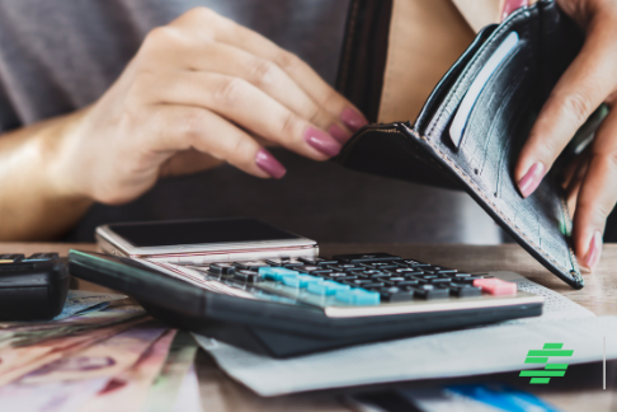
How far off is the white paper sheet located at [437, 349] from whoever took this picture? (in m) 0.283 m.
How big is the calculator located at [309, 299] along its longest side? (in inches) 7.2 in.
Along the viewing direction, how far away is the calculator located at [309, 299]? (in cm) 29.1 cm.
